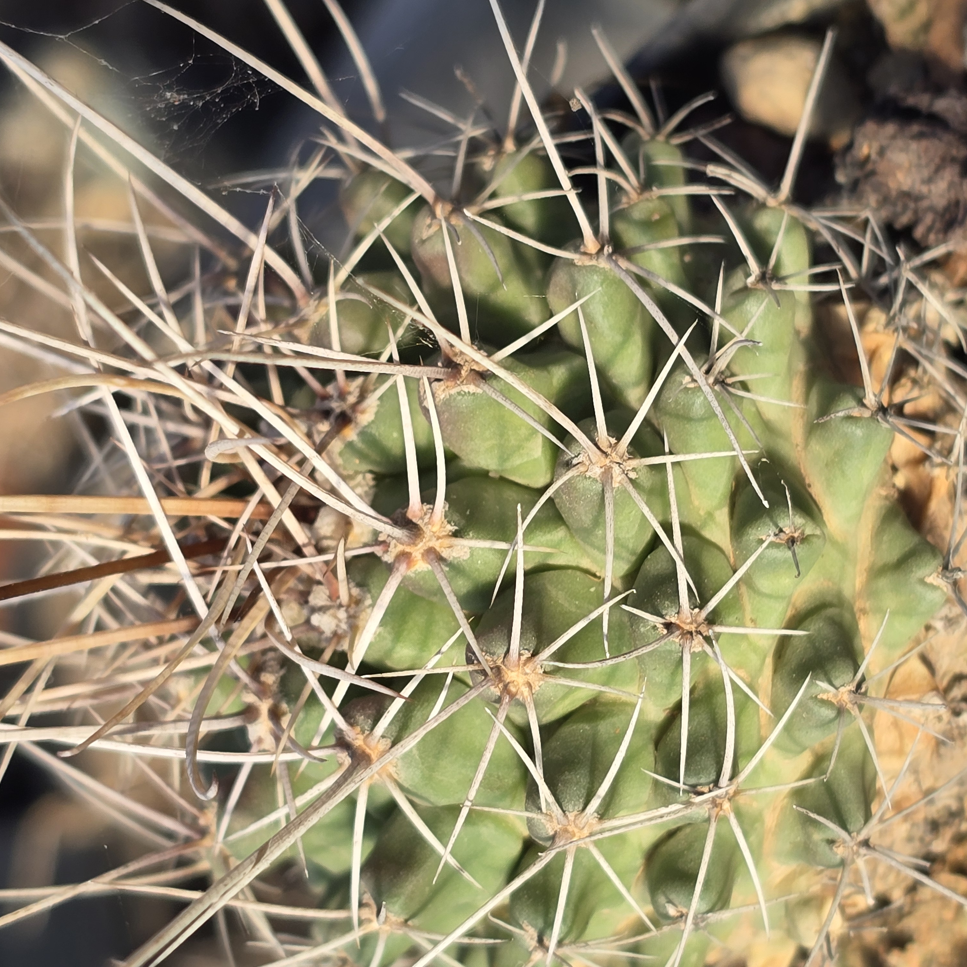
Give me the range from the camera to the small pebble at (786, 87). (Unit: m) No need to be exact.
=> 0.07 m
the depth at the rock fragment at (946, 167)? (Unit: m) No need to be exact.
=> 0.07 m
What would the small pebble at (786, 87) measure tip to tip? (Unit: m) No need to be exact.
=> 0.01 m
